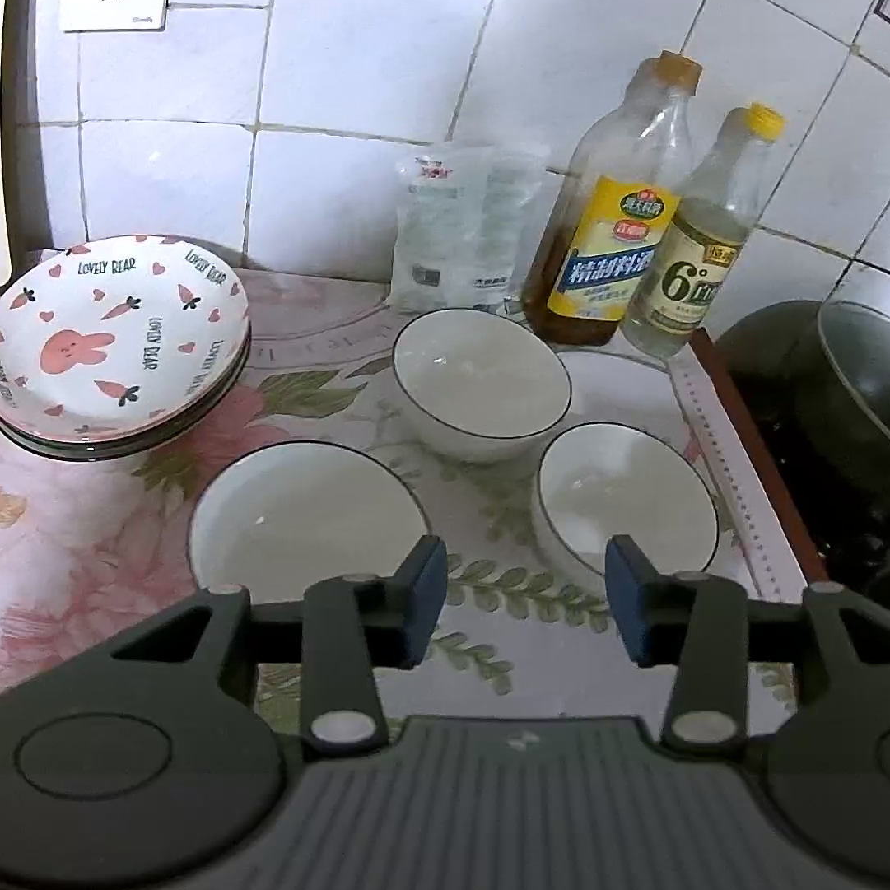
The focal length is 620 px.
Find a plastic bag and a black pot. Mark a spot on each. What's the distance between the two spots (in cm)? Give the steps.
Plastic bag: at (469, 193), depth ≈ 45.1 cm
Black pot: at (876, 401), depth ≈ 46.0 cm
Difference across the image ≈ 37.5 cm
Depth difference = 46.0 - 45.1 = 0.9 cm
Total distance = √(difference across the image² + depth difference²) = √(37.5² + 0.9²) = 37.5 cm
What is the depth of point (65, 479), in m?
0.306
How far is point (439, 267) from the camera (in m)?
0.470
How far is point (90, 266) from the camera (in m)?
0.379
